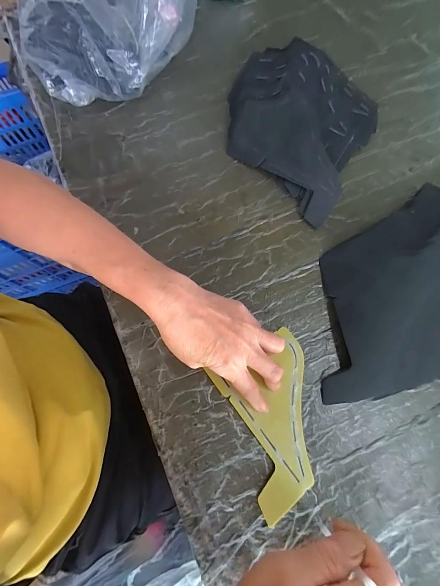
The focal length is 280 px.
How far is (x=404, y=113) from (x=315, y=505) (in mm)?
523

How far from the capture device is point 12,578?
0.937 feet

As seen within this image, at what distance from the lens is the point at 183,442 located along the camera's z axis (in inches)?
11.10

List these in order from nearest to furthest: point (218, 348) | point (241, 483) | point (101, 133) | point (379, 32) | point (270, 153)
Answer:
point (218, 348) < point (241, 483) < point (270, 153) < point (101, 133) < point (379, 32)

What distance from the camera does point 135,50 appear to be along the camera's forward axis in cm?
39.1

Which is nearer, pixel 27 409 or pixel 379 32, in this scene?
pixel 27 409

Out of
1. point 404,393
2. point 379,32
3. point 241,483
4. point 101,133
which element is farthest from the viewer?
point 379,32

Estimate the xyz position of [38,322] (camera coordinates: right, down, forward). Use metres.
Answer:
(-0.236, 0.038, 0.357)

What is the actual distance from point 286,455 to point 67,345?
0.929 feet

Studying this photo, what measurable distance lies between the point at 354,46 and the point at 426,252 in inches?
14.77

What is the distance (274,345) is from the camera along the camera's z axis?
0.860 ft

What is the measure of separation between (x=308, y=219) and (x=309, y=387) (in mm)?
209

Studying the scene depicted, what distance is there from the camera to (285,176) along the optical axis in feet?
1.19

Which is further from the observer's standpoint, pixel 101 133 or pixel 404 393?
pixel 101 133

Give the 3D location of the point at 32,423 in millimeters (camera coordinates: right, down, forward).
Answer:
(-180, 125, 263)

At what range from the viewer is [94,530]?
320mm

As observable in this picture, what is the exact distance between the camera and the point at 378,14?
0.47 metres

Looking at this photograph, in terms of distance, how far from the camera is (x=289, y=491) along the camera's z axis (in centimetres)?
26.7

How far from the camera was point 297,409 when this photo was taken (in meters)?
0.29

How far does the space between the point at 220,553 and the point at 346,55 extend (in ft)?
2.18

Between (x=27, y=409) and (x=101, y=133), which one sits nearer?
(x=27, y=409)

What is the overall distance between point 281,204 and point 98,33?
1.044 ft

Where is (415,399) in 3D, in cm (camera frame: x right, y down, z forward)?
(21.2, 11.6, 29.8)
